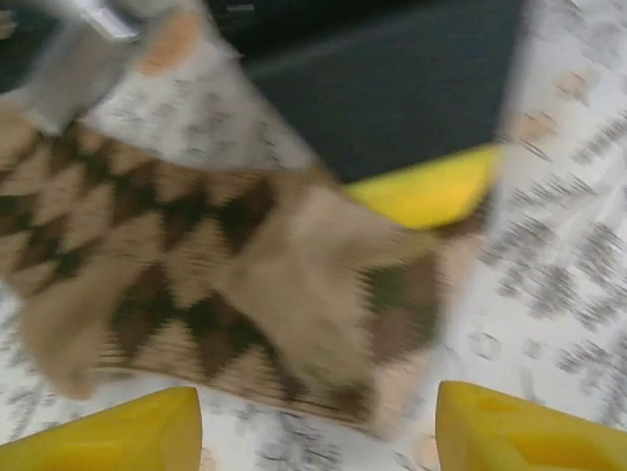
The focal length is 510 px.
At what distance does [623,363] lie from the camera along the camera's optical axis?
12.6cm

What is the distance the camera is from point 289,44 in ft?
0.326

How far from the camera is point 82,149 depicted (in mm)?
226

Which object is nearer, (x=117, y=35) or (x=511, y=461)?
(x=511, y=461)

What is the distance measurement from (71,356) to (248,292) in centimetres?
6.7

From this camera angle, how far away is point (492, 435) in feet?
0.233

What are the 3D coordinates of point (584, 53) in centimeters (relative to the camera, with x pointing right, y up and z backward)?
(8.6, 5.8, -15.9)

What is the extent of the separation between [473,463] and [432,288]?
75 mm

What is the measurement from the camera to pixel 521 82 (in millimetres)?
164

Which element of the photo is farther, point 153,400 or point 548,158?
point 548,158

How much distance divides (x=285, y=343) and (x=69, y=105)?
0.087 m

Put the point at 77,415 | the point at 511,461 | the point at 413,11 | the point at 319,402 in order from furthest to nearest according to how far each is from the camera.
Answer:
the point at 77,415 > the point at 319,402 > the point at 413,11 > the point at 511,461

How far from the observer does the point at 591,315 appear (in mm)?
133

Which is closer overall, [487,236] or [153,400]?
[153,400]

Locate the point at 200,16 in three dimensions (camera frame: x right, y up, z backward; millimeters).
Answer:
(-56, 107, -244)

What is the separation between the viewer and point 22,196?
227mm

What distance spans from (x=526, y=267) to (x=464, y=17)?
3.08 inches

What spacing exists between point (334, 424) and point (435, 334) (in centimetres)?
4.0

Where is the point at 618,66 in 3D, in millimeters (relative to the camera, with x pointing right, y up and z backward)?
(93, 52, -154)

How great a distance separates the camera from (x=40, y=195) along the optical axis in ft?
0.731

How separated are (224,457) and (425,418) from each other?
0.064m

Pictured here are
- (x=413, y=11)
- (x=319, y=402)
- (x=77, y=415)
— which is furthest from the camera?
(x=77, y=415)

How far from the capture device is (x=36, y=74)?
11.4 cm
